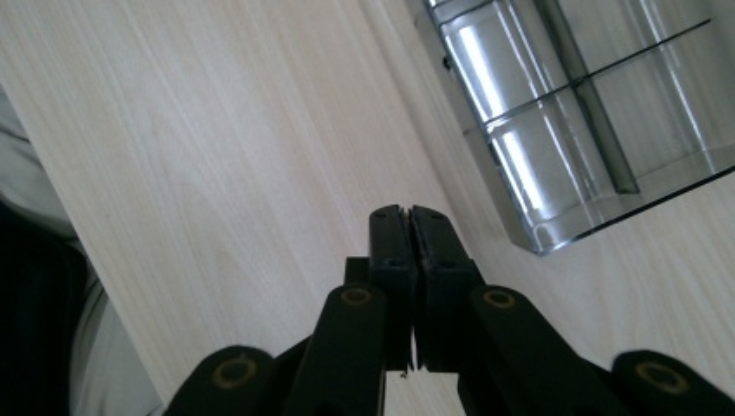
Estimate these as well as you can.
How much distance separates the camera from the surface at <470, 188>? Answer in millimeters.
203 millimeters
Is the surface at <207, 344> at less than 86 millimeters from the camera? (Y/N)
N
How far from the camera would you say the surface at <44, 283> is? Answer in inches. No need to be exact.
11 inches
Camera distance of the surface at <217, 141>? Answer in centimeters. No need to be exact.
20 centimeters
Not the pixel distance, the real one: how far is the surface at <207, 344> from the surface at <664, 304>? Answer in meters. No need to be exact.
0.25 meters
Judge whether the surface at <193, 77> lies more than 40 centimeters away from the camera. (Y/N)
N
